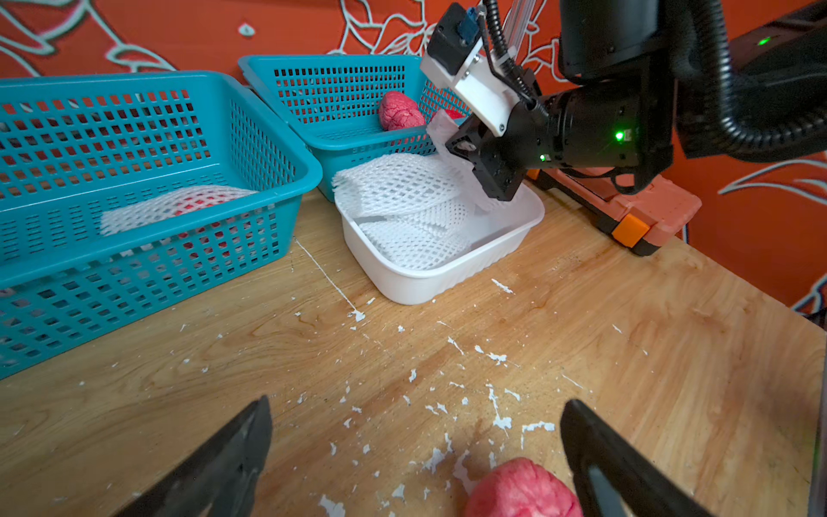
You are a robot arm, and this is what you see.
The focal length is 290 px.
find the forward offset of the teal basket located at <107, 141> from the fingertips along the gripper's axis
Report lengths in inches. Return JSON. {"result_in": 11}
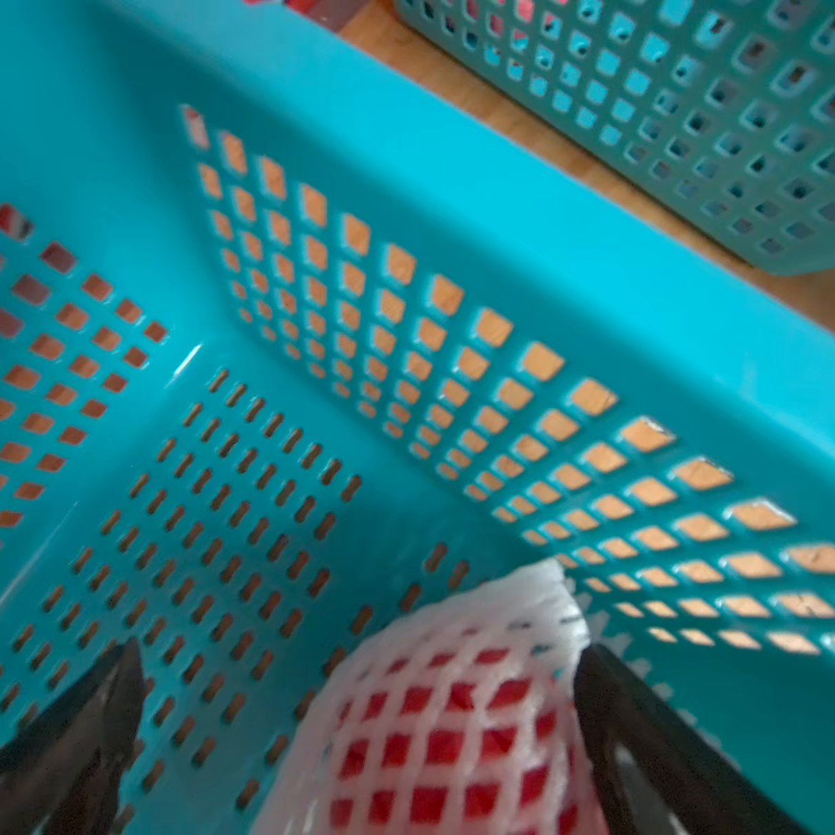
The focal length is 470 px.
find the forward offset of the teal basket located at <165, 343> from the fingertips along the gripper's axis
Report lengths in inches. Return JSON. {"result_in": 4}
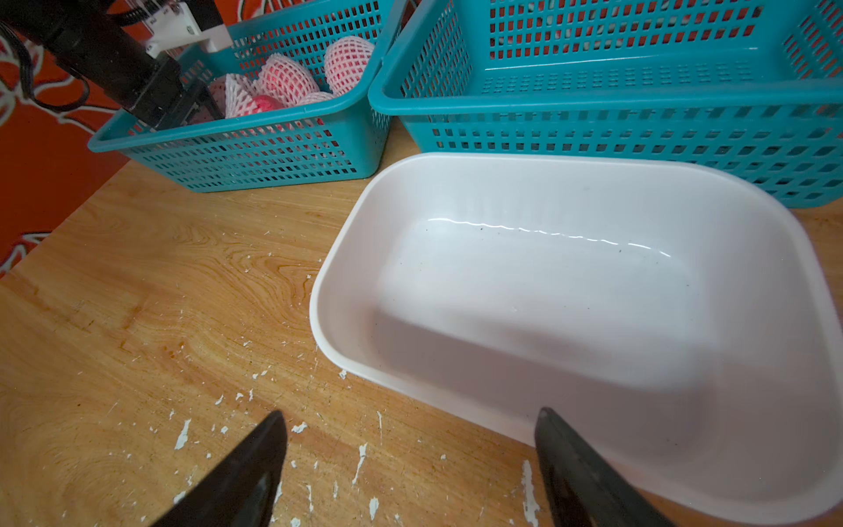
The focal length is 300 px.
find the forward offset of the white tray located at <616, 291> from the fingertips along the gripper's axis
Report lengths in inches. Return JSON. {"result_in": 4}
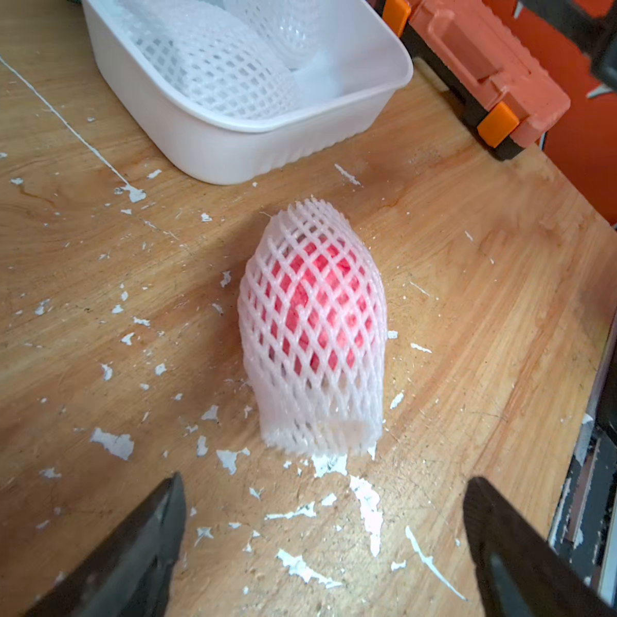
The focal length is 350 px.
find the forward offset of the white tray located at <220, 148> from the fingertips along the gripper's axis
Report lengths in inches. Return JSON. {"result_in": 6}
